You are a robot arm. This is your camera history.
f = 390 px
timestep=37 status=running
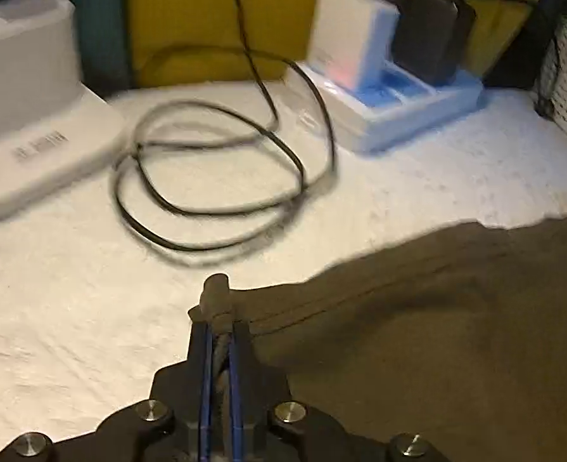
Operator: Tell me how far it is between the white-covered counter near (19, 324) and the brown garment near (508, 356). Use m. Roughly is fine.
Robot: 0.19
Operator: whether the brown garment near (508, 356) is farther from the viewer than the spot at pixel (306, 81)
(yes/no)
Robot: no
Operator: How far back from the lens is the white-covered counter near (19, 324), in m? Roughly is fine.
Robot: 0.11
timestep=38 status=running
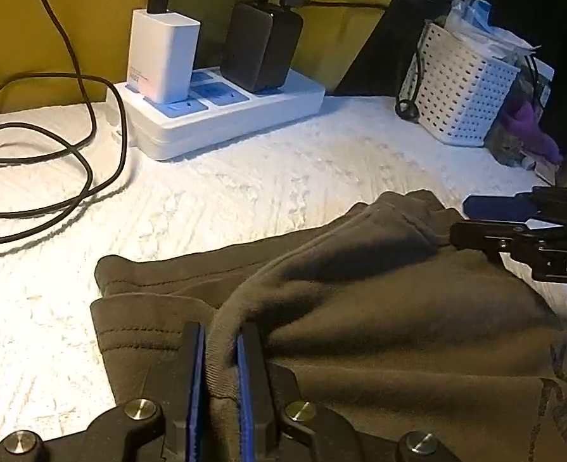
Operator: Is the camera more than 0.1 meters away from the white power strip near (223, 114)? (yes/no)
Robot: yes
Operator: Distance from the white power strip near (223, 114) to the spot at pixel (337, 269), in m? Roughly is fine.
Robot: 0.14
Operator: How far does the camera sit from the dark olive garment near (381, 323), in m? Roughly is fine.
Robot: 0.16
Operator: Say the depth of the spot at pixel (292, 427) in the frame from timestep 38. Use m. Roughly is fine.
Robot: 0.08
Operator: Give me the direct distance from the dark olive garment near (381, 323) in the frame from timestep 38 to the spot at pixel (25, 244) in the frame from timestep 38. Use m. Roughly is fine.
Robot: 0.17
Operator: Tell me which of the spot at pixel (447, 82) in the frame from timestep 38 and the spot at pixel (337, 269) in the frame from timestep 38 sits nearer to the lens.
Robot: spot at pixel (337, 269) in the frame from timestep 38
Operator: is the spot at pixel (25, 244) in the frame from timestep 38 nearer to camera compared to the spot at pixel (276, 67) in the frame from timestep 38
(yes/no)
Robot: yes
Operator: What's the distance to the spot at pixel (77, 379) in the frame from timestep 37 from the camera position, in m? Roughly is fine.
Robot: 0.10
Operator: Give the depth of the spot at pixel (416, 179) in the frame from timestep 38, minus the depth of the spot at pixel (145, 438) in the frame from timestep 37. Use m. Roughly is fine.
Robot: 0.25
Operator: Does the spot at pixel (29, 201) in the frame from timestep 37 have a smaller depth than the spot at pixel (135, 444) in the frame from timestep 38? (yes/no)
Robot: no
